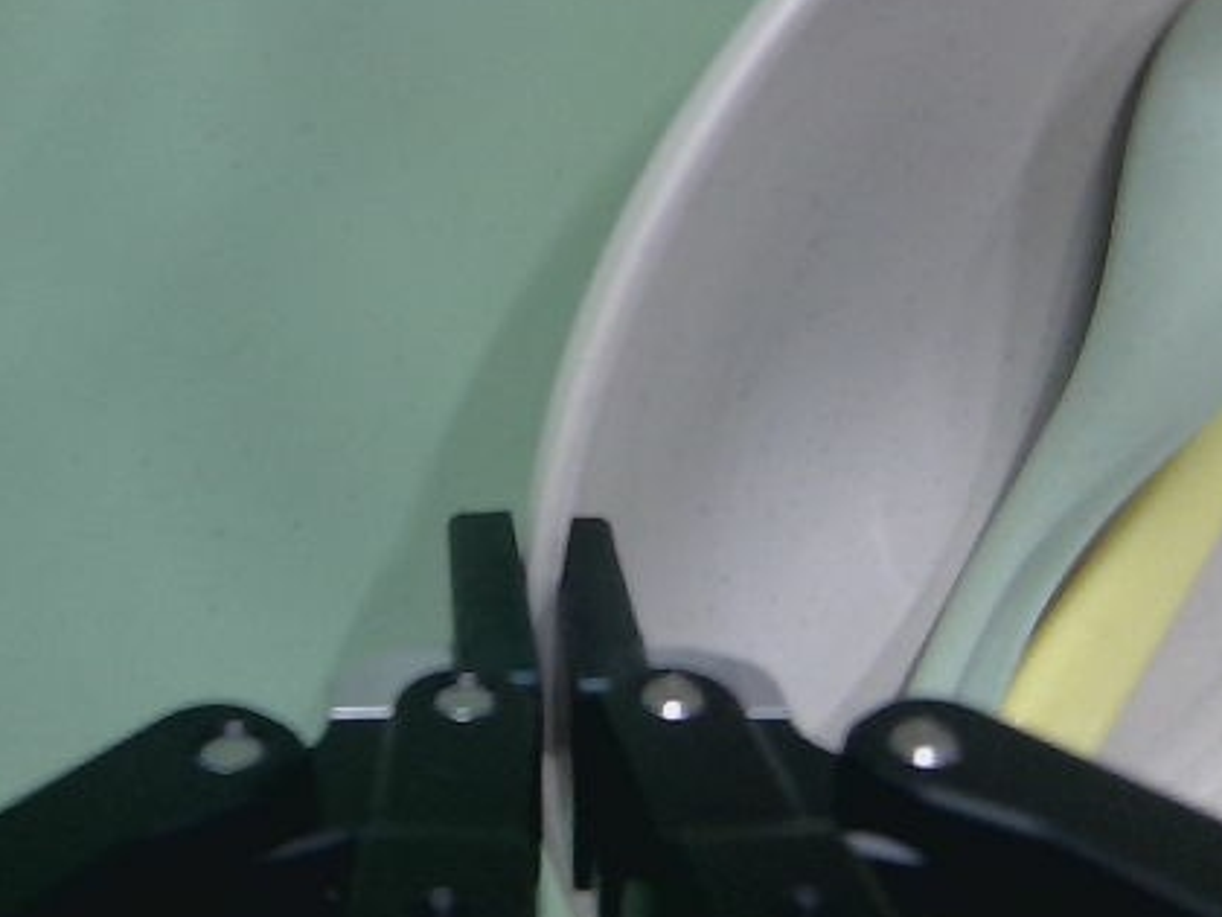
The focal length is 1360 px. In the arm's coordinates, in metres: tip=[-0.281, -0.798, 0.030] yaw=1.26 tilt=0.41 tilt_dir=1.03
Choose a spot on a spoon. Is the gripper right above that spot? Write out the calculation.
Spoon: at (1185, 315)
Going straight down, the gripper lands at: (460, 530)
Gap right in the picture: about 0.087 m
Gap up in the picture: about 0.027 m
Picture right, in the arm's axes = (cos(yaw), sin(yaw)) = (cos(1.26), sin(1.26)) = (0.306, 0.952)
Picture up, in the arm's axes = (-sin(yaw), cos(yaw)) = (-0.952, 0.306)
Move = gap right * picture right + gap up * picture up = 0.087 * (0.306, 0.952) + 0.027 * (-0.952, 0.306) = (0.001, 0.091) m
Goal = tip + move = (-0.281, -0.798) + (0.001, 0.091) = (-0.280, -0.707) m
Distance to move = sqrt(0.001^2 + 0.091^2) = 0.091 m
Lined up (within 0.02 m)? 0.091 >= 0.02, so no
